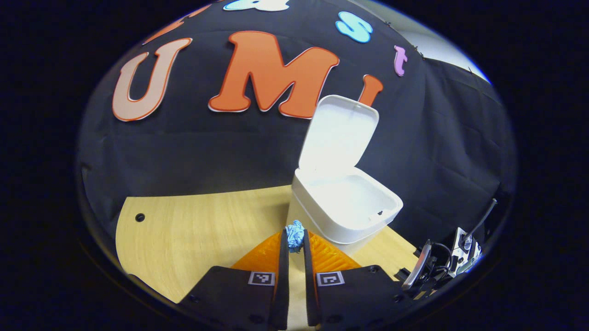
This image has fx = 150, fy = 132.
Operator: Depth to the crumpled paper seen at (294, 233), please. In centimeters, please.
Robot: About 13.0 centimeters.
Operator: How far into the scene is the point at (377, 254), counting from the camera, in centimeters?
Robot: I'd estimate 39.5 centimeters.
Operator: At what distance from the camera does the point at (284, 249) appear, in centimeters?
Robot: About 10.0 centimeters.
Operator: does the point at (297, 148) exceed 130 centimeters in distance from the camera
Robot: no
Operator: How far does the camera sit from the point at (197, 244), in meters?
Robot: 0.335 meters, roughly.
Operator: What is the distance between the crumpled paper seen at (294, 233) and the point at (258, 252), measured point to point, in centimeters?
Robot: roughly 4.6 centimeters
